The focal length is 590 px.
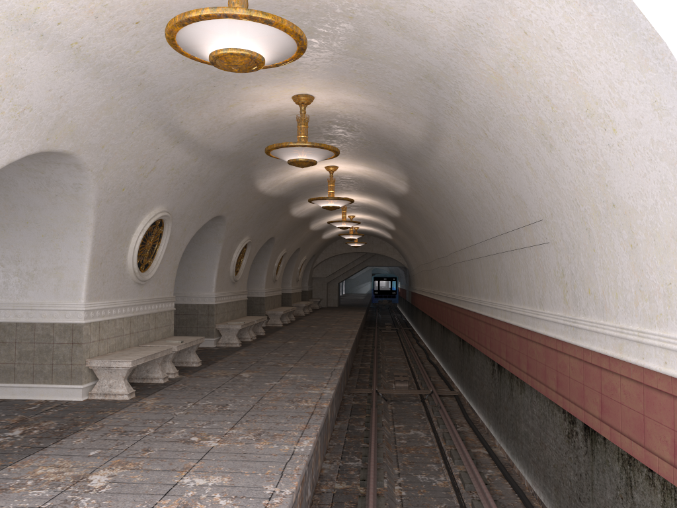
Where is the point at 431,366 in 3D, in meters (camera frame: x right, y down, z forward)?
(2.79, 3.39, 17.62)

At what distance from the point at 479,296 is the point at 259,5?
22.8 feet

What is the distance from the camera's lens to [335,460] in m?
8.37

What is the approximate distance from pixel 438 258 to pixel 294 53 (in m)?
11.9

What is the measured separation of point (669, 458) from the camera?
12.2 ft

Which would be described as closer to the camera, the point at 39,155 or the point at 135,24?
the point at 135,24

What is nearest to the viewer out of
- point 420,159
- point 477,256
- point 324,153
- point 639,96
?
point 639,96

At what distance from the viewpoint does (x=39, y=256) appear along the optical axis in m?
7.51

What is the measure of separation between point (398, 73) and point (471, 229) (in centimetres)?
420

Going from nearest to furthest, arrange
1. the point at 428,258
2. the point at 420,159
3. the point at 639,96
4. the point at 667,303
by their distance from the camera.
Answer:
the point at 639,96 < the point at 667,303 < the point at 420,159 < the point at 428,258

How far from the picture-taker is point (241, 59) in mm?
4115

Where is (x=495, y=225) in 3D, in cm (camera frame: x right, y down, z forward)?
(215, -39, 804)

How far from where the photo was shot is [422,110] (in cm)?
702

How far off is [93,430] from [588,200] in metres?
5.15

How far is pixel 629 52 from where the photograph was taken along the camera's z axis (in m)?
3.17

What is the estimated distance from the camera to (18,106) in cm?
503

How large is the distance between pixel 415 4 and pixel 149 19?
2309 millimetres

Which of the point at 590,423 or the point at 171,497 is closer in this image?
the point at 171,497

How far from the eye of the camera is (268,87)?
7411 mm

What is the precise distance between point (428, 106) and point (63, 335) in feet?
17.5

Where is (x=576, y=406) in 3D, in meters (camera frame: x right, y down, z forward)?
(2.21, 1.42, 5.46)

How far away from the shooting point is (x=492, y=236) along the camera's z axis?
27.8 ft
